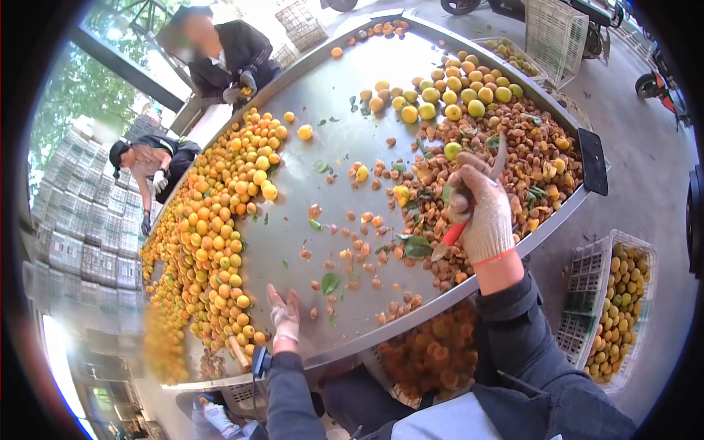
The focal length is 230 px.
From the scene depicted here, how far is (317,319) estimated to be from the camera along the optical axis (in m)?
0.493

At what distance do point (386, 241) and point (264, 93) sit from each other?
88.4cm

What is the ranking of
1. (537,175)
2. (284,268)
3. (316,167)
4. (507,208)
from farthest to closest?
(316,167) → (284,268) → (537,175) → (507,208)

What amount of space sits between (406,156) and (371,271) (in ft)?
0.929

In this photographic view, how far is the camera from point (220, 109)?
6.687 feet

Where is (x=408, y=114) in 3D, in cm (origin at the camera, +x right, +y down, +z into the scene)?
(11.5, -27.0, 51.1)

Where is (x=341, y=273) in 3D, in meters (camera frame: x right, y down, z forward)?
(-0.047, 0.116, 0.498)

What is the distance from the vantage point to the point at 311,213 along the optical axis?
57.5cm

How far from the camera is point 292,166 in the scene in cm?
66.6

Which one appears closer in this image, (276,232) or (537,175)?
(537,175)

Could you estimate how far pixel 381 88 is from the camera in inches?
23.14

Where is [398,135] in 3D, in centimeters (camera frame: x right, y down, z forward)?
(9.4, -22.7, 55.3)

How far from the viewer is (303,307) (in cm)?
51.3

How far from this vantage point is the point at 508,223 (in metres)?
0.233

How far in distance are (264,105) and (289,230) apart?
2.250 feet

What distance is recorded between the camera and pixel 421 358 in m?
0.543

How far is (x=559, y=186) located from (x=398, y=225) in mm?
375

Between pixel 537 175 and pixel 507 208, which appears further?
pixel 537 175

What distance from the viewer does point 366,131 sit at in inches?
23.29

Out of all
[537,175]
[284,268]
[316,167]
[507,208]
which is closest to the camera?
[507,208]

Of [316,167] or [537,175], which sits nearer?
[537,175]

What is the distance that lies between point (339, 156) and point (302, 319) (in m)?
0.441

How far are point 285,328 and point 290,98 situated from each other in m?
0.919
